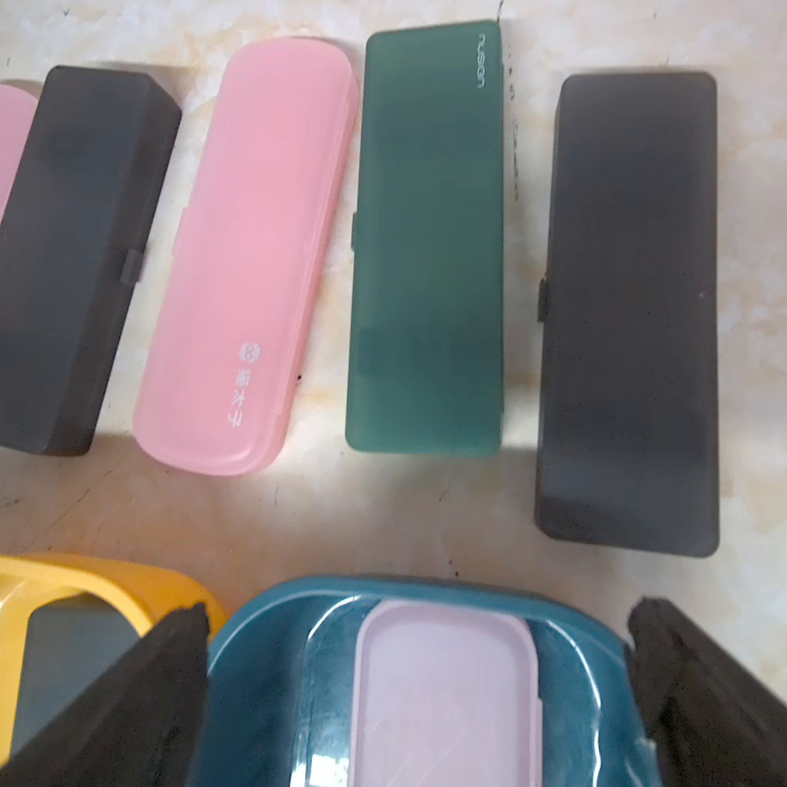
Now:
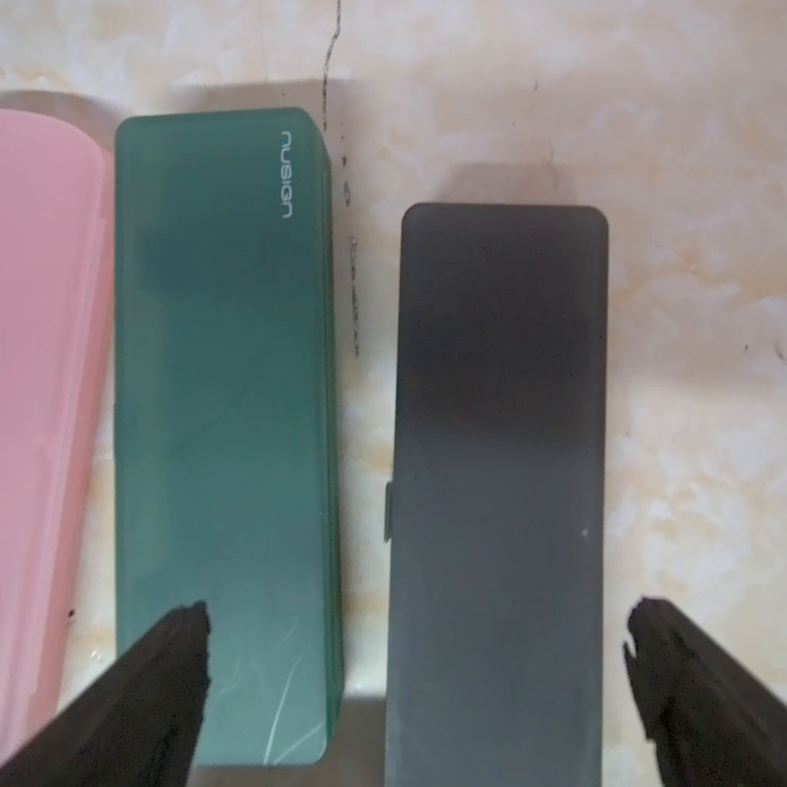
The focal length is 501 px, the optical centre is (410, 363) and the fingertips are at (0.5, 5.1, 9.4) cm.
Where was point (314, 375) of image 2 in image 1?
[495, 191]
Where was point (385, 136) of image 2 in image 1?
[541, 53]
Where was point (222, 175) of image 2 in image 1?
[436, 64]
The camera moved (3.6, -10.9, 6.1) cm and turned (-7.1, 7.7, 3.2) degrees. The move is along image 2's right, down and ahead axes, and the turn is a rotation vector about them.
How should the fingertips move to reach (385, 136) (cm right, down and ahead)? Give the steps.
Same point in image 1: (541, 53)
Lens distortion: small, but non-square pixels can throw off triangulation
Estimated depth ≈ 19.5 cm
Right of the camera ≈ -1.0 cm
Down from the camera ≈ -8.2 cm
From the fingertips = (right, down, depth) - fingertips = (-1.0, -8.2, 19.5) - (0.5, 5.1, 9.4) = (-1.5, -13.3, 10.1) cm
Between the fingers? no
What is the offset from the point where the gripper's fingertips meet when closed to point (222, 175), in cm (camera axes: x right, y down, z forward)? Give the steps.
Same point in image 1: (436, 64)
Lens distortion: small, but non-square pixels can throw off triangulation
Estimated depth ≈ 17.0 cm
Right of the camera ≈ -6.4 cm
Down from the camera ≈ -6.0 cm
From the fingertips = (right, down, depth) - fingertips = (-6.4, -6.0, 17.0) - (0.5, 5.1, 9.4) = (-6.9, -11.1, 7.6) cm
Between the fingers? no
